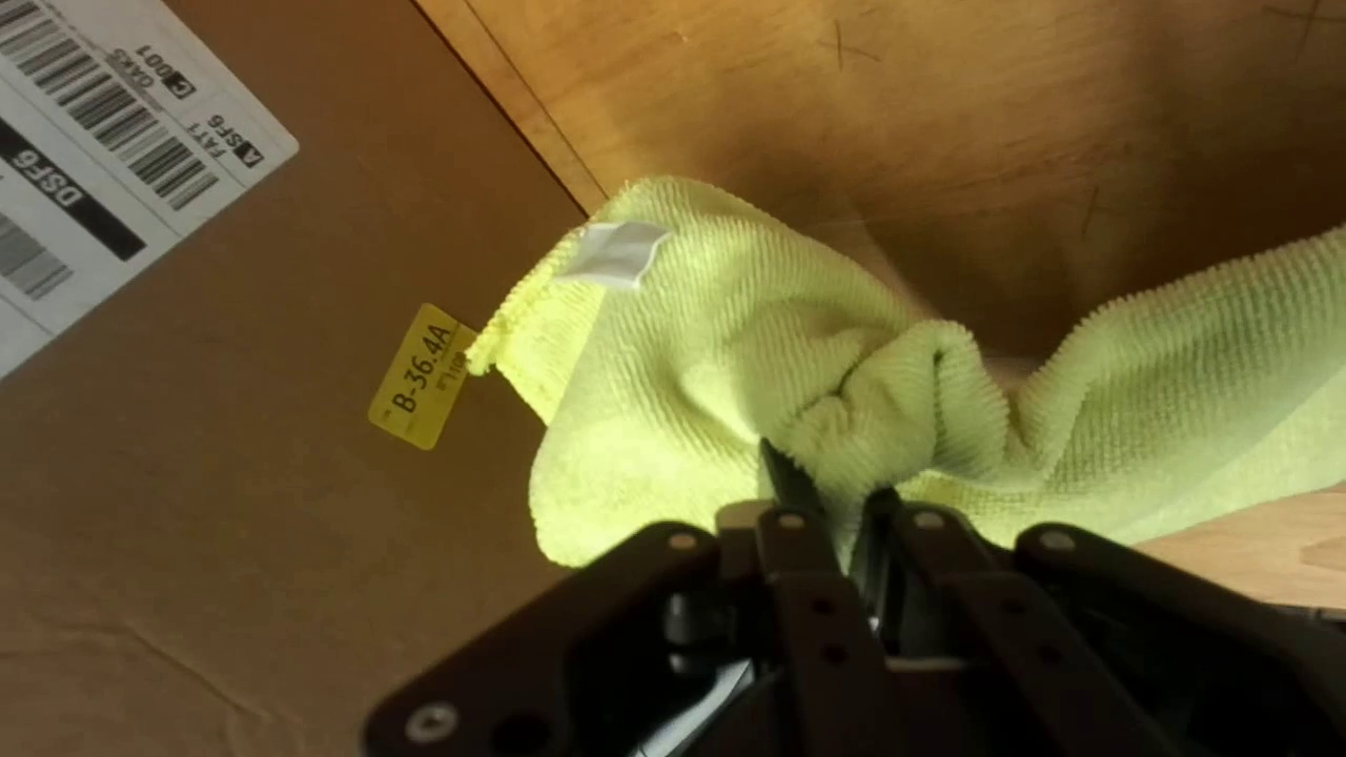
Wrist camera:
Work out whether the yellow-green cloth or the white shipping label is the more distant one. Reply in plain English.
In terms of distance to the camera, between the yellow-green cloth and the white shipping label the larger belongs to the white shipping label.
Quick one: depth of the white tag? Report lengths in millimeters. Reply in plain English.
The distance between the camera and the white tag comes out to 178 mm.
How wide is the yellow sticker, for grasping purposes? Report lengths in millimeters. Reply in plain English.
The real-world width of the yellow sticker is close to 24 mm.
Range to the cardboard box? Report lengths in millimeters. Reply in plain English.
Along the camera's viewing axis, the cardboard box is 215 mm out.
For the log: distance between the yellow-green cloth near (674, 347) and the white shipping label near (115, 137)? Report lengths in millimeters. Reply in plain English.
The actual distance between the yellow-green cloth and the white shipping label is close to 164 mm.
